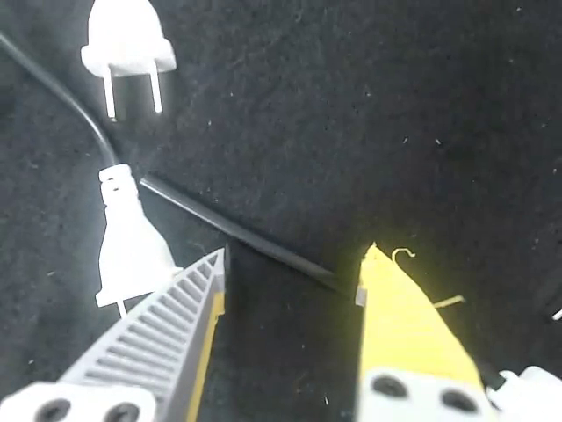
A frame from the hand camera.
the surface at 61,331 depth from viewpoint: 12.1 centimeters
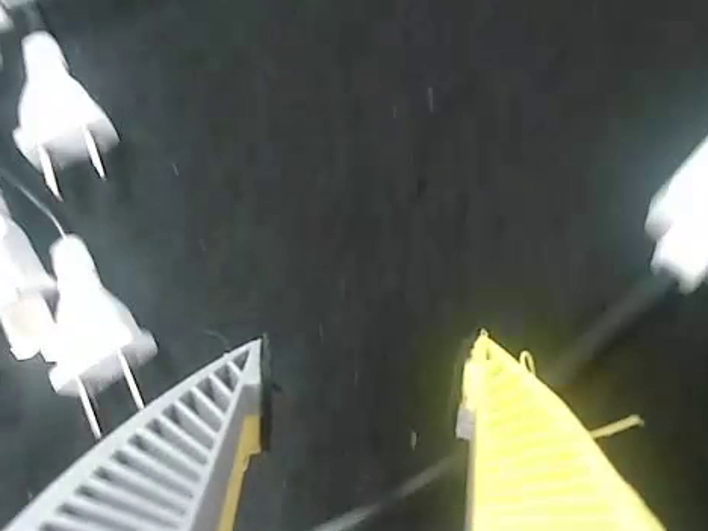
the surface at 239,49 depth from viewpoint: 19.6 centimeters
